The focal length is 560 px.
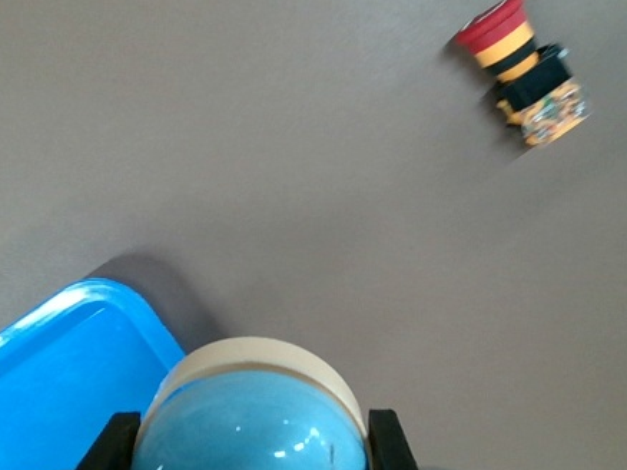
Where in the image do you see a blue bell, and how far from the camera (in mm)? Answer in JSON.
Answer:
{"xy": [274, 409], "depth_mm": 119}

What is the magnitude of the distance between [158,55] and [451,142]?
0.590ft

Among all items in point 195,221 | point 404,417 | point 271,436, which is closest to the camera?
point 271,436

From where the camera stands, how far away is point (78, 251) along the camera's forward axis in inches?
13.38

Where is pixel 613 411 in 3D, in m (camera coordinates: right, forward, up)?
(0.193, 0.363, -0.114)

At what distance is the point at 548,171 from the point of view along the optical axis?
33.4cm

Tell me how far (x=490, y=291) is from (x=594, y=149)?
0.340ft

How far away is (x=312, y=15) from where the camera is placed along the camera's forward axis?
316 mm

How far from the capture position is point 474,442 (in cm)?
36.6

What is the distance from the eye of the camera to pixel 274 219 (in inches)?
13.31

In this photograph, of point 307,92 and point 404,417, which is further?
point 404,417

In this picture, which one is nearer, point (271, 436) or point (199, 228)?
point (271, 436)

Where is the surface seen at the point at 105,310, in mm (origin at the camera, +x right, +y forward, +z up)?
(-131, 341, -47)

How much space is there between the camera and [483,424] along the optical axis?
364mm

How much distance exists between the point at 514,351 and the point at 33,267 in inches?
12.14

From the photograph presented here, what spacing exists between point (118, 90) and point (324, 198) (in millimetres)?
138

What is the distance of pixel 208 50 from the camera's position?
319 millimetres

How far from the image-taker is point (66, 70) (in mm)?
320
